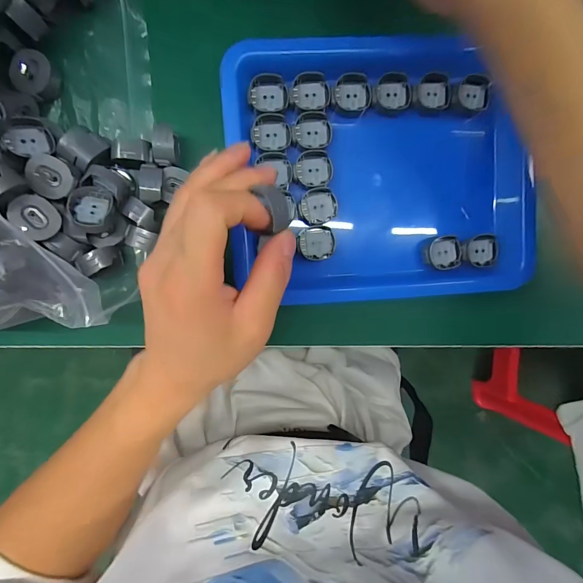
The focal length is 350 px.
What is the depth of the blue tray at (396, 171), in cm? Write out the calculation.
Opposite edges: (224, 141), (521, 141)
Real size ≈ 21.8 cm
Apparent size = 521 - 224 = 297 px
Distance = focal length · real size / apparent size = 350 · 21.8 / 297 = 25.7 cm
